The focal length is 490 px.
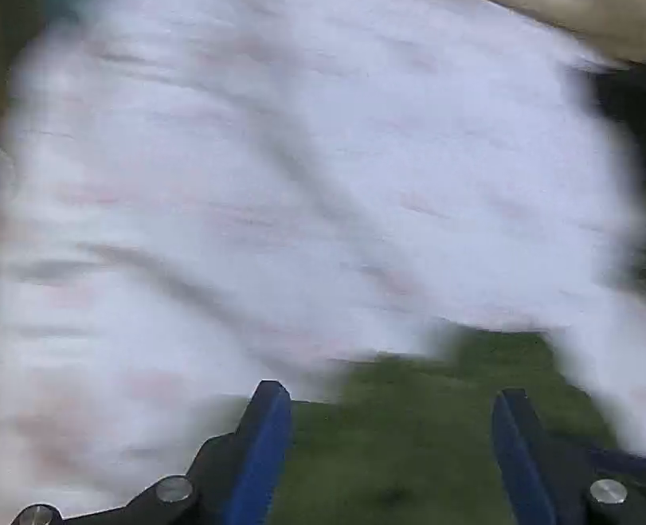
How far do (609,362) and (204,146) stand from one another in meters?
0.315

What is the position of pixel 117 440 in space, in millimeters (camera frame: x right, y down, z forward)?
(-93, 77, 194)

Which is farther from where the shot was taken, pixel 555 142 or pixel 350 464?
pixel 555 142

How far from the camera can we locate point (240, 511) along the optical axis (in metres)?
0.076

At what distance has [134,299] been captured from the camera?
0.234 meters

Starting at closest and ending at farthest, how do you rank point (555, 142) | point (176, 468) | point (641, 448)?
point (176, 468) → point (641, 448) → point (555, 142)

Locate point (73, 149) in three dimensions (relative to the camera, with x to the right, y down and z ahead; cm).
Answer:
(-15.1, -6.7, 26.1)

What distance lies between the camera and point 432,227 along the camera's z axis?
12.70 inches

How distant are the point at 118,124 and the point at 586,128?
0.456 m

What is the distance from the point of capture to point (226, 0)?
0.388m

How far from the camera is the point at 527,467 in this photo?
81 millimetres

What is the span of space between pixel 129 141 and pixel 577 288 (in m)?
0.329

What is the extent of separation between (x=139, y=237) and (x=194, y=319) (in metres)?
0.055

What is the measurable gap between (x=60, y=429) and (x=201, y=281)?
106 millimetres

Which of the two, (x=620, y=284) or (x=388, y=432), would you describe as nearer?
(x=388, y=432)

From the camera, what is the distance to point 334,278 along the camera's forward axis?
0.279 meters

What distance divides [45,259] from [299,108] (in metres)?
0.204

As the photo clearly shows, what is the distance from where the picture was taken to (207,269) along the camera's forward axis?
0.257 metres

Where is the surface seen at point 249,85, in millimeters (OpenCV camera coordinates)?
(-56, -128, 340)

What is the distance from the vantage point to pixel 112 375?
0.210 m

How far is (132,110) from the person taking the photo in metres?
0.293

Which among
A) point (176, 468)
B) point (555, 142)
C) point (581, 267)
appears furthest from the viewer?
point (555, 142)

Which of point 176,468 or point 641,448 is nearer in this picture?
point 176,468
